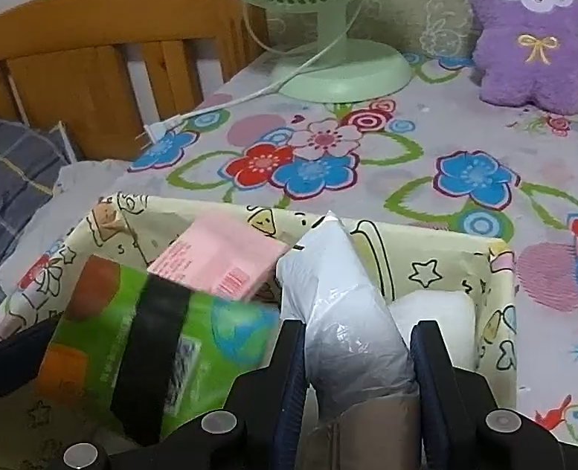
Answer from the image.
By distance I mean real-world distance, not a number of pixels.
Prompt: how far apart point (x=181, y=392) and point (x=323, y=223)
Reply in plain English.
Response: The direct distance between point (x=181, y=392) and point (x=323, y=223) works out to 68 mm.

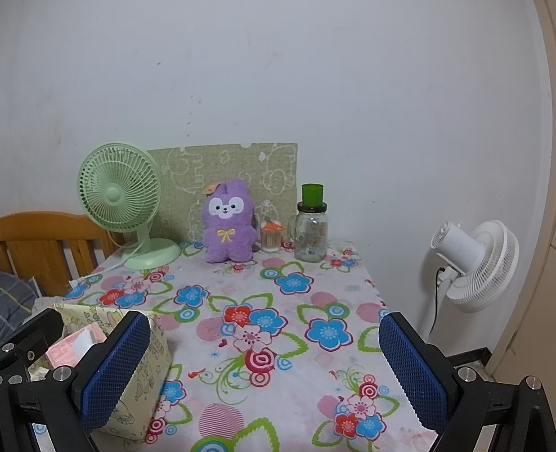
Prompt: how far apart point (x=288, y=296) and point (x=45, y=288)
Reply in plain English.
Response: The direct distance between point (x=288, y=296) and point (x=45, y=288) works out to 1048 mm.

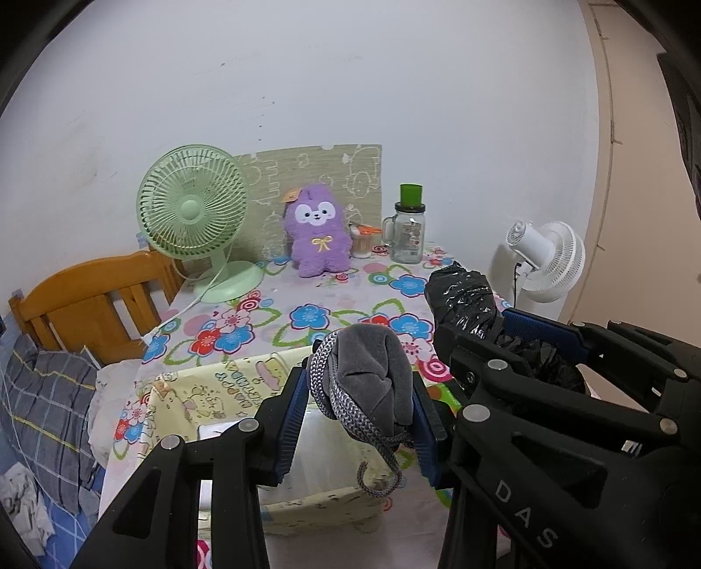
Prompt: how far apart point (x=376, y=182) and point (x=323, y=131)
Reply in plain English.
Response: The direct distance between point (x=376, y=182) and point (x=323, y=131) works out to 194 mm.

